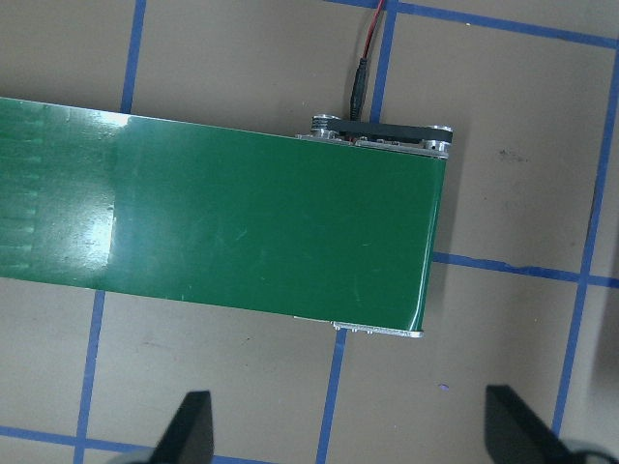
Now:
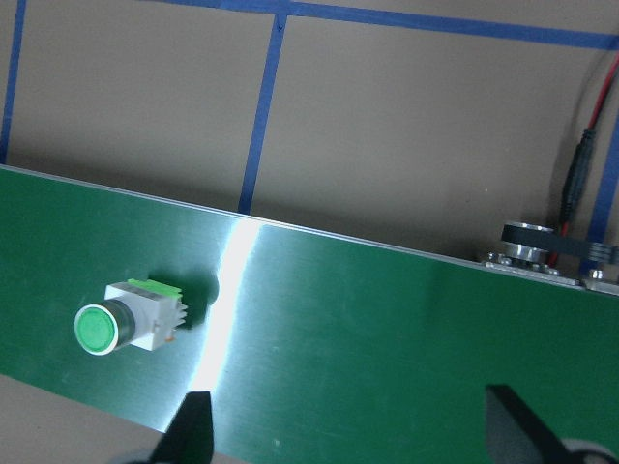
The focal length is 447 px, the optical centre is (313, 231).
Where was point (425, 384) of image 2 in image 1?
[264, 220]
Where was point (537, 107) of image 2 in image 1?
[331, 45]
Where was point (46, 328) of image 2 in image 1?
out of view
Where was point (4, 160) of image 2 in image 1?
out of view
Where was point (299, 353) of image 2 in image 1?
[175, 211]
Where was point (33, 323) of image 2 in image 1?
out of view
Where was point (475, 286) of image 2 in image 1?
[291, 151]
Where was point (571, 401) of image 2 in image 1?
[353, 218]
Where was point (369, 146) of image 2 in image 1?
[220, 72]
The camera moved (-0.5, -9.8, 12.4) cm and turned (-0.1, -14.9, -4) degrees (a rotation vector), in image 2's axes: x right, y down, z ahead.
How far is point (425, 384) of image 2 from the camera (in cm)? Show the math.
In image 1: (264, 220)
Lens distortion: small
With the camera's turn undone = (264, 220) rotated by (0.1, 14.9, 4) degrees = (382, 220)
Disparity in y = 220 - 384 = -164 px
Pixels from centre = 220 - 231 = -11 px
Depth = (focal length × move down - pixels from centre × move ahead) / disparity = (447 × (-9.8) - (-11) × 12.4) / (-164) = (-4380.6 - (-136.4)) / (-164) = -4244.2 / (-164) = 25.9 cm
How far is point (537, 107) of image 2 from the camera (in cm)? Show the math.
In image 1: (331, 45)
Lens distortion: small
With the camera's turn undone = (331, 45) rotated by (0.1, 14.9, 4) degrees = (465, 41)
Disparity in x = 465 - 537 = -72 px
Pixels from centre = 465 - 313 = 152 px
Depth = (focal length × move right - pixels from centre × move ahead) / disparity = (447 × (-0.5) - 152 × 12.4) / (-72) = (-223.5 - 1884.8) / (-72) = -2108.3 / (-72) = 29.3 cm
